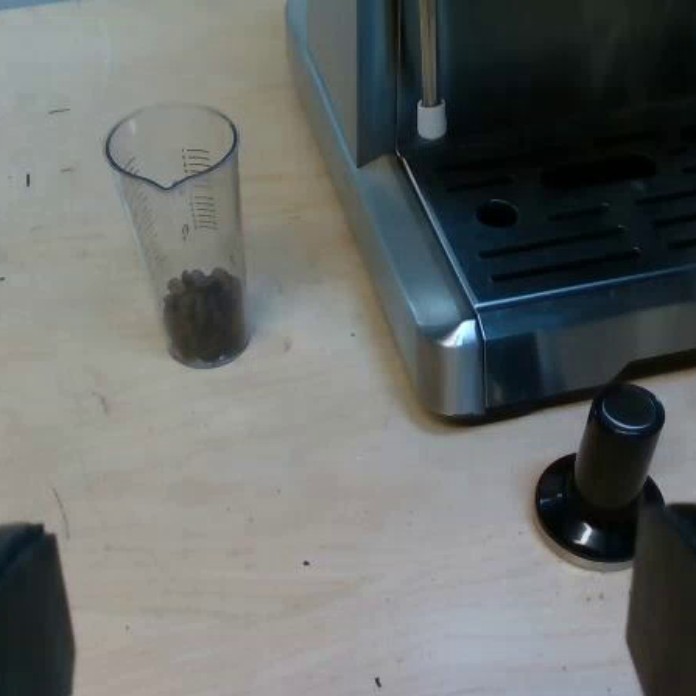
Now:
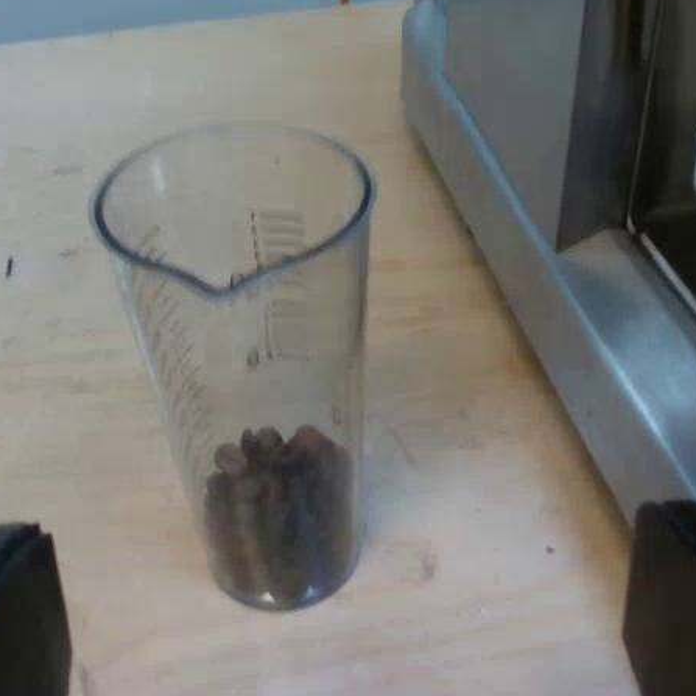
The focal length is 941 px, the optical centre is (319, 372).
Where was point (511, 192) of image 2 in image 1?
[339, 132]
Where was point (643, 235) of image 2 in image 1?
[403, 158]
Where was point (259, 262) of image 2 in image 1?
[187, 175]
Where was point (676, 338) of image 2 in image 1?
[409, 215]
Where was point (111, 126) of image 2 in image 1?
[85, 78]
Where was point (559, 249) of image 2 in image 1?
[359, 166]
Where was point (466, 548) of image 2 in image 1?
[308, 335]
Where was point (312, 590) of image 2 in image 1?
[222, 357]
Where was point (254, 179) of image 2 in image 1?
[182, 134]
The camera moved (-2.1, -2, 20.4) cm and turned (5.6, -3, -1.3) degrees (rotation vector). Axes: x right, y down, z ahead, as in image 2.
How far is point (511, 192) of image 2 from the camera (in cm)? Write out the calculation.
Match in image 1: (339, 132)
Lens distortion: small
With the camera's turn undone = (339, 132) rotated by (-5.6, 3, 1.3) degrees = (392, 228)
Shift in x = 392 - 511 = -119 px
Pixels from centre = 392 - 319 = 73 px
Depth = (focal length * move right - pixels from centre * move ahead) / shift = (941 * (-2.1) - 73 * 20.4) / (-119) = (-1976.1 - 1489.2) / (-119) = -3465.3 / (-119) = 29.1 cm
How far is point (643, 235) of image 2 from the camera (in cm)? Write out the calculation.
Match in image 1: (403, 158)
Lens distortion: small
With the camera's turn undone = (403, 158) rotated by (-5.6, 3, 1.3) degrees = (455, 254)
Shift in x = 455 - 643 = -188 px
Pixels from centre = 455 - 319 = 136 px
Depth = (focal length * move right - pixels from centre * move ahead) / shift = (941 * (-2.1) - 136 * 20.4) / (-188) = (-1976.1 - 2774.4) / (-188) = -4750.5 / (-188) = 25.3 cm
